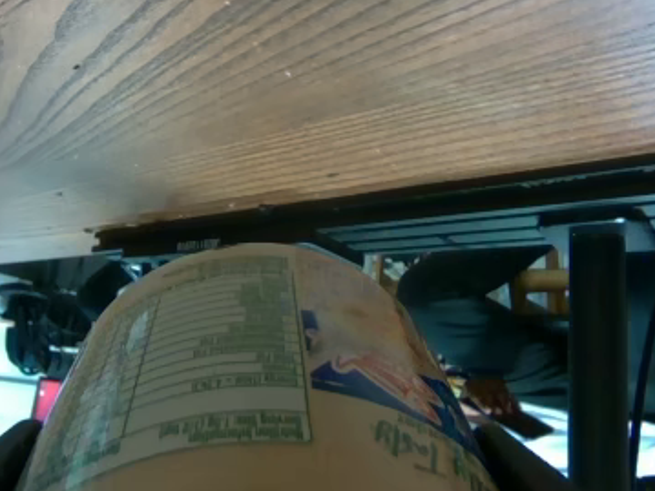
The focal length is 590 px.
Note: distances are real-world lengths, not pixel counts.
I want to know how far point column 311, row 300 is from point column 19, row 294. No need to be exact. The distance is about 157 inches.
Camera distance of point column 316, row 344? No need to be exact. It's about 3 inches away.
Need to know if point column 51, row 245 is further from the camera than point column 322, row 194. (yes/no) yes
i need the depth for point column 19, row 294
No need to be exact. It's about 140 inches away.
